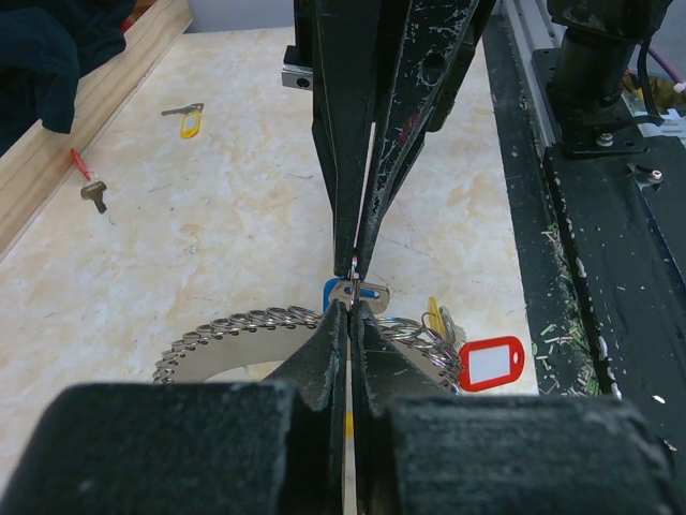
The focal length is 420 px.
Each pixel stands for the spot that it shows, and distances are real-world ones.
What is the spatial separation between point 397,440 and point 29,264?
439 mm

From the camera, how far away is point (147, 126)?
49.5cm

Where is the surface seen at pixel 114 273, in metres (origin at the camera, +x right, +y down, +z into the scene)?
(-0.197, 0.012, 0.349)

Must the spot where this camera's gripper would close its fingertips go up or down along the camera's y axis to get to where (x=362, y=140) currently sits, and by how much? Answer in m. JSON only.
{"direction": "up", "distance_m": 0.059}

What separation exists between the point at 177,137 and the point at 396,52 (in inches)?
15.99

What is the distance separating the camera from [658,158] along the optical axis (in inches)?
14.02

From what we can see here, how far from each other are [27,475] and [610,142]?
440 mm

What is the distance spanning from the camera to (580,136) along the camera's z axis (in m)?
0.380

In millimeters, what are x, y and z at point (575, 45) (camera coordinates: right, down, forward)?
(206, -193, 377)

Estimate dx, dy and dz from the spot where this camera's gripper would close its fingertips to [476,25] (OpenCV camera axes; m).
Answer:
(0.047, -0.107, 0.007)

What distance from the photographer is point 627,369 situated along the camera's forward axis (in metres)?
0.251

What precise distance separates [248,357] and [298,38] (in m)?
0.135

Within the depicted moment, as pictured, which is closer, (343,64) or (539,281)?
(343,64)

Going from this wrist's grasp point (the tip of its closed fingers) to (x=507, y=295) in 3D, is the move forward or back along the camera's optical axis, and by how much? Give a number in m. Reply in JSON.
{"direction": "forward", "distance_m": 0.146}

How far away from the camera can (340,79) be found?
0.438 ft

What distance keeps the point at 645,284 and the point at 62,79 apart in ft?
1.727

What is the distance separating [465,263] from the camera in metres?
0.317

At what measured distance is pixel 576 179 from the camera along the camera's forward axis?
1.169ft

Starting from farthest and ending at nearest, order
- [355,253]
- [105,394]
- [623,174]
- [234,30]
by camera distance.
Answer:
[234,30] > [623,174] > [355,253] > [105,394]

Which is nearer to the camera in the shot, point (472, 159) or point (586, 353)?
point (586, 353)

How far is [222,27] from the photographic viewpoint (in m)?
0.715

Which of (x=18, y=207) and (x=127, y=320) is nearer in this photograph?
(x=127, y=320)

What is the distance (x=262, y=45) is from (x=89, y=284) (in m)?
0.432

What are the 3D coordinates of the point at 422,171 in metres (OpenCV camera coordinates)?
(0.069, -0.081, 0.390)

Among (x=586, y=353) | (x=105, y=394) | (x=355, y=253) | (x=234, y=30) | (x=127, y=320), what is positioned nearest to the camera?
(x=105, y=394)

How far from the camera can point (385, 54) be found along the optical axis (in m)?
0.132

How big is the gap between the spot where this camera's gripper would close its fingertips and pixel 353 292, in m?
0.016
